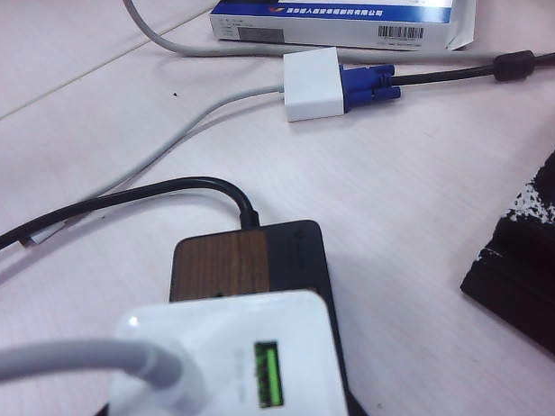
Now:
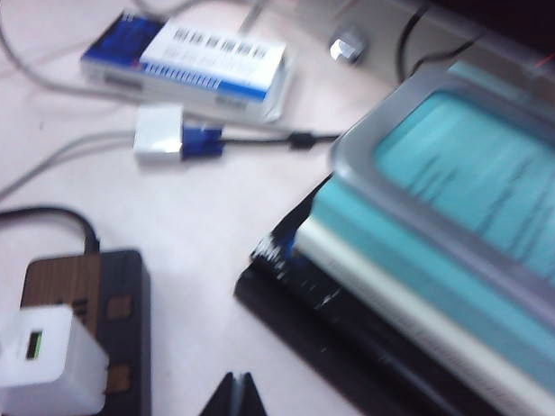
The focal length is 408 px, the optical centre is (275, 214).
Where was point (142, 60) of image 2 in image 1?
[282, 2]
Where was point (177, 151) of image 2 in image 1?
[339, 100]
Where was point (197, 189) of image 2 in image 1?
[371, 144]
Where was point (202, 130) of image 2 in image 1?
[369, 69]
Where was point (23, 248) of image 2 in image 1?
[166, 230]
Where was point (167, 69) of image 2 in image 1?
[312, 7]
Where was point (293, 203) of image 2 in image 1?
[520, 151]
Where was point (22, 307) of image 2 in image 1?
[172, 303]
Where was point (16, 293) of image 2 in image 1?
[163, 286]
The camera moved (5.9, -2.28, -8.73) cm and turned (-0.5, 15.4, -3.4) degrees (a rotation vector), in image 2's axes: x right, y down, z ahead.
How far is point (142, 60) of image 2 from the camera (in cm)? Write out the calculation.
In image 1: (282, 2)
Lens distortion: small
Without the rotation = (282, 2) rotated by (0.5, -15.4, 3.4) degrees = (183, -11)
Shift in y = -11 - 60 = -71 px
Pixels from centre = -11 - 214 = -225 px
Depth = (focal length * move down - pixels from centre * move ahead) / shift = (408 * (-2.28) - (-225) * (-8.73)) / (-71) = (-930.24 - 1964.25) / (-71) = -2894.49 / (-71) = 40.8 cm
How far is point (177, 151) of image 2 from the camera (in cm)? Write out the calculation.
In image 1: (339, 100)
Lens distortion: small
Without the rotation = (339, 100) rotated by (0.5, -15.4, 3.4) degrees = (235, 98)
Shift in x = 235 - 177 = 58 px
Pixels from centre = 235 - 275 = -40 px
Depth = (focal length * move right - pixels from centre * move ahead) / shift = (408 * 5.9 - (-40) * (-8.73)) / 58 = (2407.2 - 349.2) / 58 = 2058 / 58 = 35.5 cm
